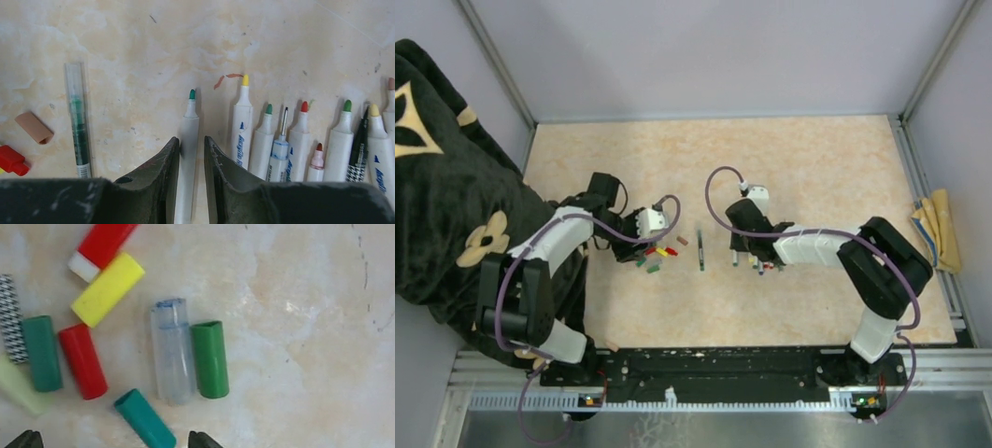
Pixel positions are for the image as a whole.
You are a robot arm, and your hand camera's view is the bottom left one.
I want to know how far the yellow cap @ (x=108, y=289) is from the camera.
[a] 38.4 inches
[b] 6.6 inches
[c] 11.8 inches
[d] 21.3 inches
b

What's the distance to the teal cap @ (x=145, y=422) from the camera position?
[a] 10.9 inches
[b] 7.1 inches
b

please estimate depth for the green cap @ (x=210, y=359)
[a] 14.8 inches
[b] 31.0 inches
[c] 3.3 inches
[d] 7.0 inches
d

distance camera the spot at (x=153, y=358)
[a] 14.6 inches
[b] 3.6 inches
[c] 29.4 inches
[d] 7.3 inches
d

How far does the camera sit from the red cap @ (x=82, y=360)?
[a] 1.7 inches
[b] 0.8 inches
[c] 3.4 inches
[d] 6.8 inches
d

